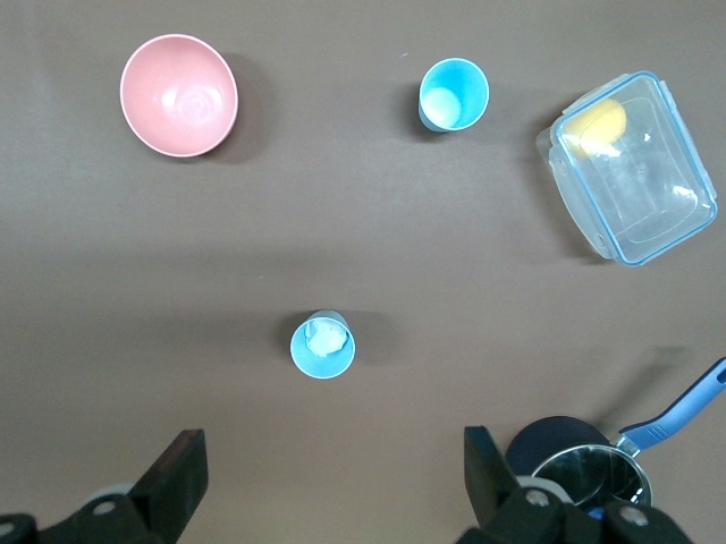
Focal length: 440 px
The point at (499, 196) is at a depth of 577 millimeters.
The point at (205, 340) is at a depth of 603 millimeters.
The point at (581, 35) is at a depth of 546 millimeters.
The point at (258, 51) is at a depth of 543 millimeters.
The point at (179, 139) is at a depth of 545 millimeters.
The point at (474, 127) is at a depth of 563 millimeters.
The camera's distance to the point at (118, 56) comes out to 541 millimeters.
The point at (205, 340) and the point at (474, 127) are 458 millimeters apart.
